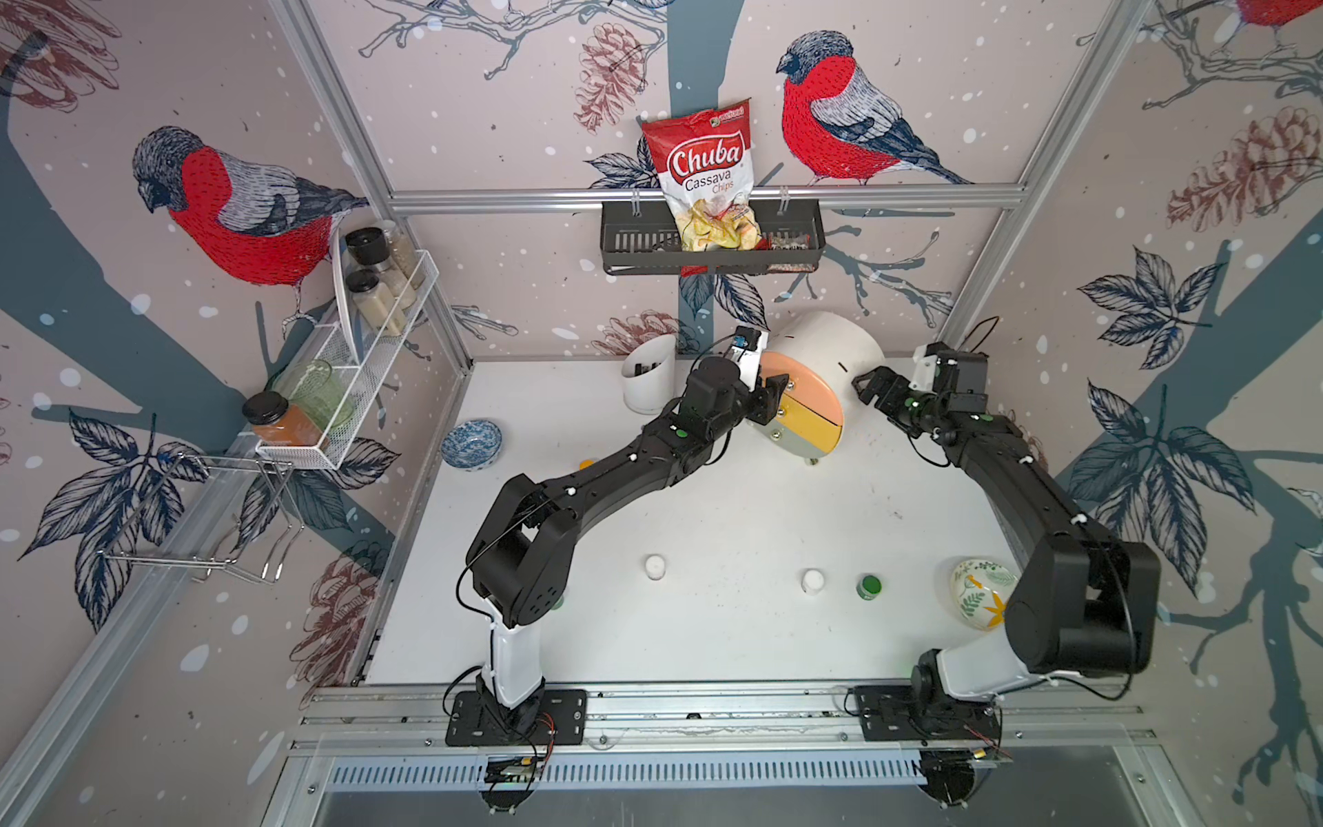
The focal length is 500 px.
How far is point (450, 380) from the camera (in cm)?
123.4
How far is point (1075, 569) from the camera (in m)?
0.438
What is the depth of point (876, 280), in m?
1.144
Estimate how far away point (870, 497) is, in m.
0.988
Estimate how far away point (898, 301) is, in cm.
118.5
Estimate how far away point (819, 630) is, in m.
0.827
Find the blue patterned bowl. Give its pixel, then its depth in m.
(472, 444), 1.048 m
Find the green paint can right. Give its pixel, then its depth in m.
(869, 588), 0.839 m
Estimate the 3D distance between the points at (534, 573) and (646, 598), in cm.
43.7
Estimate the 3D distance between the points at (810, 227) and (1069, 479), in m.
0.639
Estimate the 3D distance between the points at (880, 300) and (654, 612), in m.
0.854
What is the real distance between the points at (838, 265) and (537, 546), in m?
0.916
